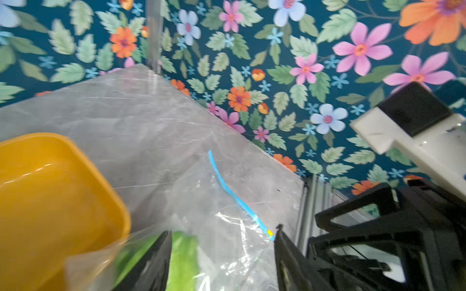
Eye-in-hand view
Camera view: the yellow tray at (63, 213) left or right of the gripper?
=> left
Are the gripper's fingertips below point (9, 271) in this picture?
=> no
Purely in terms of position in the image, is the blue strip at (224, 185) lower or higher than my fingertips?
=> higher
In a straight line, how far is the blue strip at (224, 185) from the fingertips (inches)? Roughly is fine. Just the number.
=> 13
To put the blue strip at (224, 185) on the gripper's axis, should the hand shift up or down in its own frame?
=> down
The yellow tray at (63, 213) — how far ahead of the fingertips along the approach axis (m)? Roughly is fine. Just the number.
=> 0.14
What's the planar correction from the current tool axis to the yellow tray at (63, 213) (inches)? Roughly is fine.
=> 11 left, 5 down
